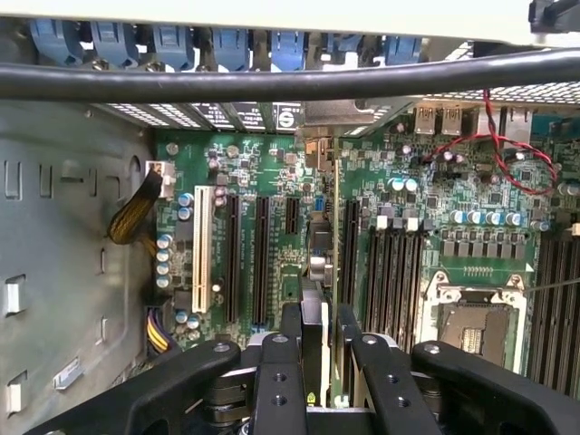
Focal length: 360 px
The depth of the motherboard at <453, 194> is 25 centimeters.
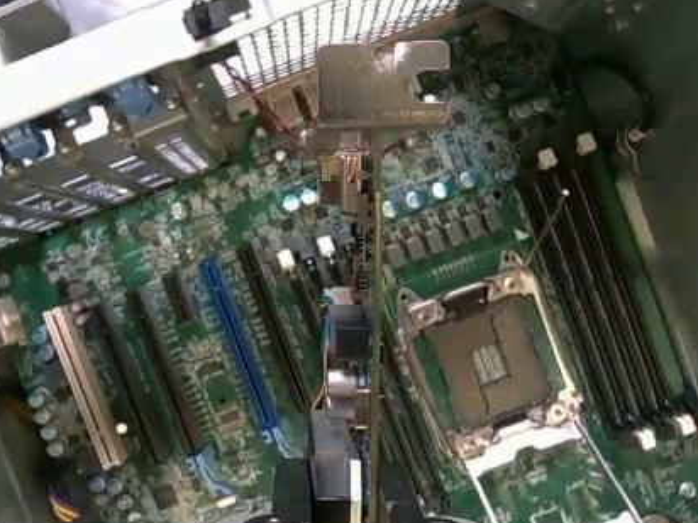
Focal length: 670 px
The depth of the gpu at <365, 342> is 15 centimeters.
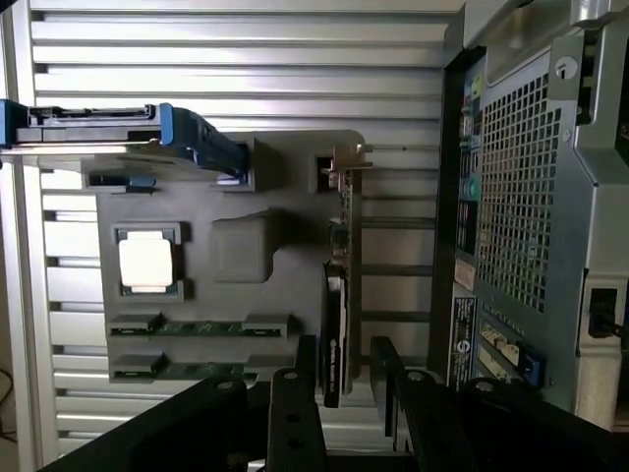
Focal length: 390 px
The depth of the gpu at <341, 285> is 24 centimeters.
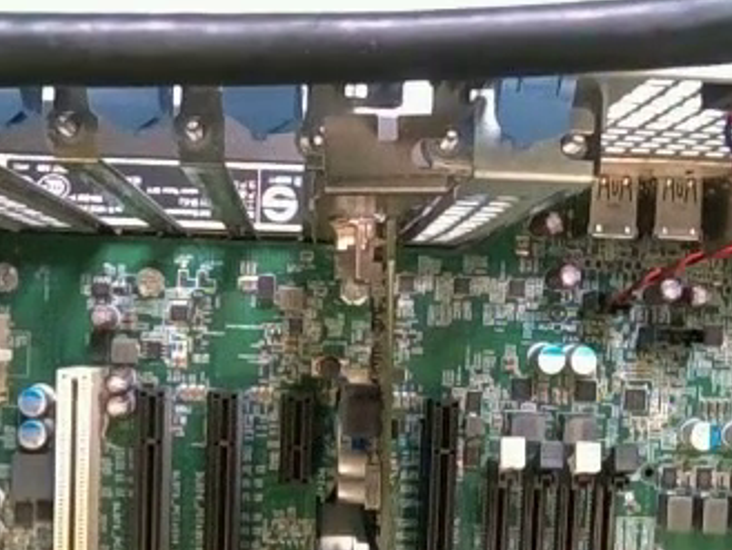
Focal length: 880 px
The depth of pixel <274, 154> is 15 centimeters.
